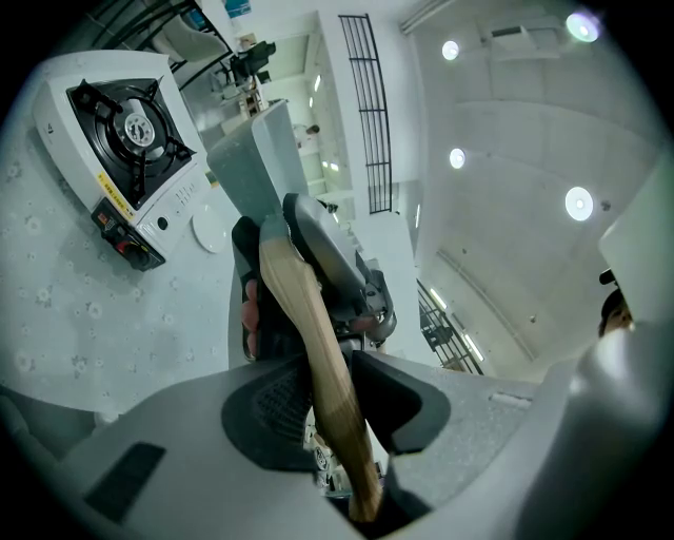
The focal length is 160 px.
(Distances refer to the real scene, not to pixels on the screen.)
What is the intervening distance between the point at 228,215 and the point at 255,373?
2.312 ft

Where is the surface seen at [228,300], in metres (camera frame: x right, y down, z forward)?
(-0.361, 0.095, 0.463)

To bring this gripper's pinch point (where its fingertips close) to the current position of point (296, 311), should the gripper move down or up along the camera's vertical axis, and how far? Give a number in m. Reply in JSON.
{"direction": "up", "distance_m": 0.029}

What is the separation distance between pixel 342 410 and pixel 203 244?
0.547 metres

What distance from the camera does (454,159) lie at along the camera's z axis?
2.744 metres

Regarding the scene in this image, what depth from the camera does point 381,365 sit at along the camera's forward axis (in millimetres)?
76

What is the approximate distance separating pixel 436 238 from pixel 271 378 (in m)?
5.336

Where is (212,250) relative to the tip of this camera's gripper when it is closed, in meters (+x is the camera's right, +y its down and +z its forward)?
(-0.410, -0.120, 0.325)

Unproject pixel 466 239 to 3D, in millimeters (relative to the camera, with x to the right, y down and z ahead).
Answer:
(3279, -799, 3375)

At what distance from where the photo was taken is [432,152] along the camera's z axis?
3.194 meters

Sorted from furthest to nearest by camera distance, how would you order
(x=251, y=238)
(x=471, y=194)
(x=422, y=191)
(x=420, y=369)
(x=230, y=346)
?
(x=422, y=191) → (x=471, y=194) → (x=230, y=346) → (x=251, y=238) → (x=420, y=369)

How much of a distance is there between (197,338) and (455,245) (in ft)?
16.592

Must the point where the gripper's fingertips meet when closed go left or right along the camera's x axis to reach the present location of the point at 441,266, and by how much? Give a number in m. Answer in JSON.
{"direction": "right", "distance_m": 3.238}

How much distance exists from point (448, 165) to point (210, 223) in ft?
15.414

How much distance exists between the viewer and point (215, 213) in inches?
18.82

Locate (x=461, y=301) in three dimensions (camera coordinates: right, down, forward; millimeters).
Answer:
(3680, 883, 3970)

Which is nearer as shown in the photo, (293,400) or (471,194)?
(293,400)

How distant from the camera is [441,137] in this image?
2722 millimetres

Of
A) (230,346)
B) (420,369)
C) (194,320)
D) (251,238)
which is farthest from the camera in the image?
(230,346)

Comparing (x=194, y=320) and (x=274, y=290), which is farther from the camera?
(x=194, y=320)

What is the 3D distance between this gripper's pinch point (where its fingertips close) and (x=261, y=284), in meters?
0.079

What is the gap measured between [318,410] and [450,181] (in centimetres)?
477.0

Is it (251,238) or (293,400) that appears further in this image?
(251,238)

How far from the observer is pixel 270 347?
0.108 m

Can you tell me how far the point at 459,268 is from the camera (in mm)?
3829

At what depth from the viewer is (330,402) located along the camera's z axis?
0.258 ft

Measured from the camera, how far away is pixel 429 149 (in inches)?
126.52
